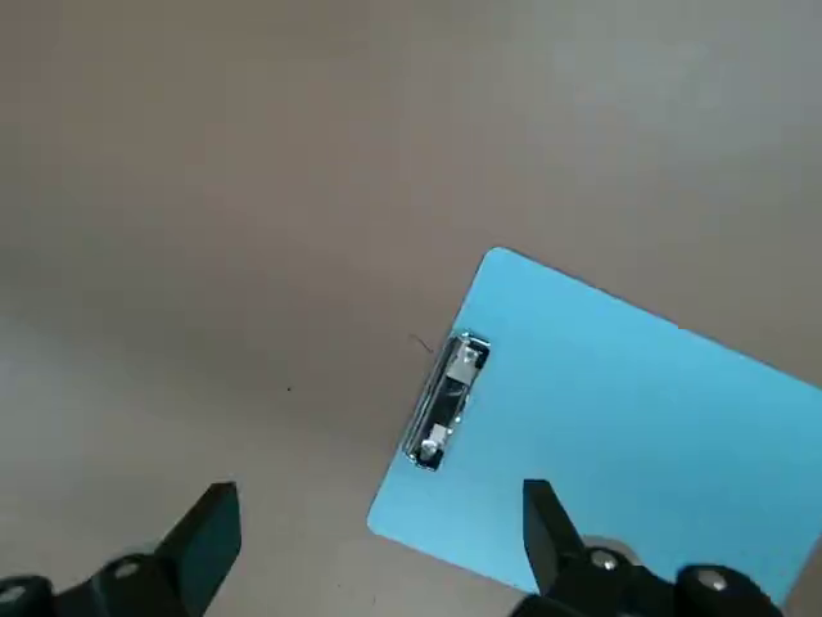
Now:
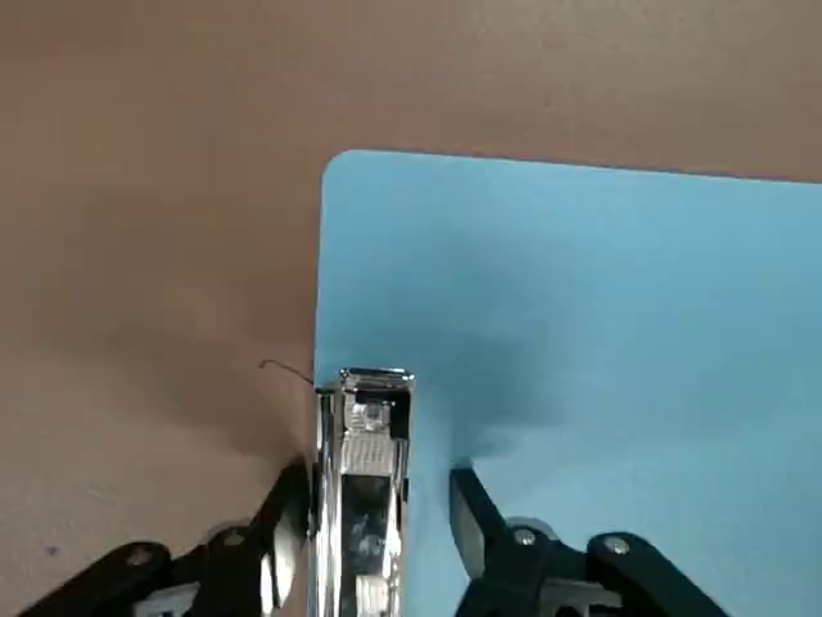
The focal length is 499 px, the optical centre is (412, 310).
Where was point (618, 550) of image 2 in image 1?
on the gripper
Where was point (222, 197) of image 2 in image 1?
[418, 264]
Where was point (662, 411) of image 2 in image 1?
[569, 404]
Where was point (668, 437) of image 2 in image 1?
[569, 416]
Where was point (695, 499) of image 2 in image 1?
[574, 447]
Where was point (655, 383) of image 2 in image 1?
[570, 391]
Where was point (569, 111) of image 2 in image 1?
[565, 271]
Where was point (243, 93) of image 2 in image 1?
[440, 227]
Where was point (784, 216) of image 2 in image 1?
[639, 337]
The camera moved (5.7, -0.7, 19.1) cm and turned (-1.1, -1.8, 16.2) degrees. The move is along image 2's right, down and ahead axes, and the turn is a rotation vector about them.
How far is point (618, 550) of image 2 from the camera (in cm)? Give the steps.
In image 1: it moves with the camera, so can't triangulate
Estimated depth: about 9.9 cm
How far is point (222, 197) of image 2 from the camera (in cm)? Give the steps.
In image 1: (418, 264)
Lens distortion: small
Corrected for the turn = (418, 264) rotated by (1.1, 1.8, -16.2) degrees = (419, 252)
Disparity in x = 419 - 222 = 197 px
Pixels from centre = 419 - 412 = 7 px
Depth = (focal length * move right - pixels from centre * move ahead) / disparity = (499 * 5.7 - 7 * 19.1) / 197 = (2844.3 - 133.7) / 197 = 2710.6 / 197 = 13.8 cm
